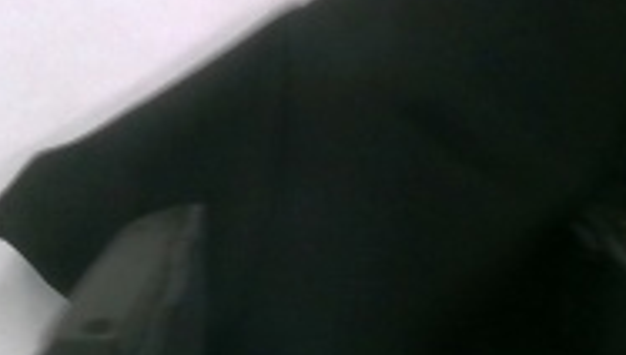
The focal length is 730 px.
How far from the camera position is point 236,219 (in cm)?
11.0

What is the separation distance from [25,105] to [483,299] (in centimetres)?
8.3

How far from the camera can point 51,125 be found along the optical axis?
0.404 ft

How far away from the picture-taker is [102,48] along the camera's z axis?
133 mm

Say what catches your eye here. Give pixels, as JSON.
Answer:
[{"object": "cloth", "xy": [440, 149]}]

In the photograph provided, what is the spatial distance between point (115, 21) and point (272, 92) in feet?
0.121

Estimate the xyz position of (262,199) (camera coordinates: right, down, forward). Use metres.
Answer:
(-0.008, 0.003, 0.111)

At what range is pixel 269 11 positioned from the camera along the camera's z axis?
0.143 metres

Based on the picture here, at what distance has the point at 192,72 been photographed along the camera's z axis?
125 mm

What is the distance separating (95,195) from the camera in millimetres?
104

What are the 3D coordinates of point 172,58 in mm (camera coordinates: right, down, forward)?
(-25, -21, 133)

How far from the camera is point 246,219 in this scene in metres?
0.110

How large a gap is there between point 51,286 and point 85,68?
0.149 feet

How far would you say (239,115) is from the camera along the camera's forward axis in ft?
0.384
